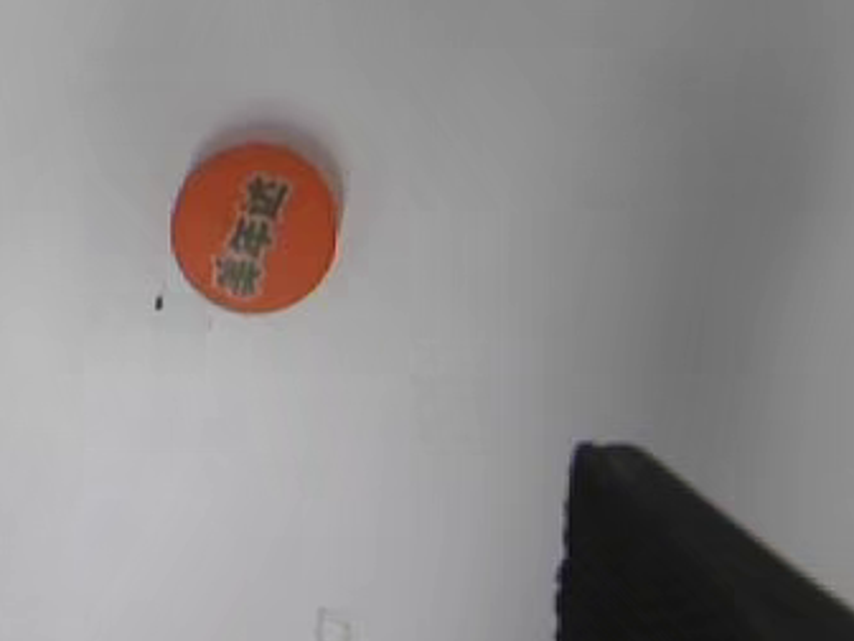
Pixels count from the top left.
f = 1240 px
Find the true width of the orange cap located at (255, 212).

Around 28 mm, I'd say.

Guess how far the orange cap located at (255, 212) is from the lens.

The depth is 204 mm.

